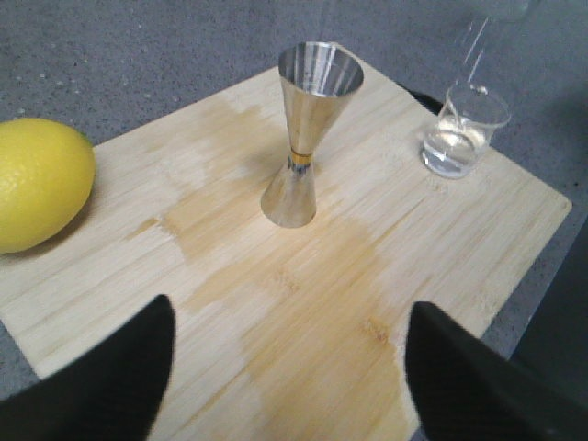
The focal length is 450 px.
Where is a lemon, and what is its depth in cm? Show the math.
Pixel: (37, 182)
Opposite edges: (48, 119), (48, 238)
Apparent size = 238 - 119 = 119 px
Actual size ≈ 6.8 cm
Depth = focal length · actual size / apparent size = 450 · 6.8 / 119 = 25.7 cm
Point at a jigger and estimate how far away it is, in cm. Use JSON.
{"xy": [305, 133], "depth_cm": 26.2}
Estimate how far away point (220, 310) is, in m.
0.271
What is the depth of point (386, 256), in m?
0.318
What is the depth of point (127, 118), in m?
0.386
